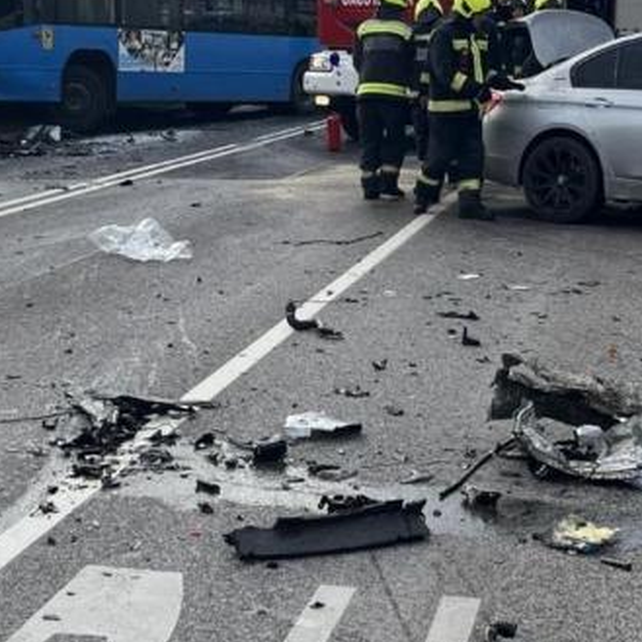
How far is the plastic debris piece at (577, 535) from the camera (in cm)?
442.6
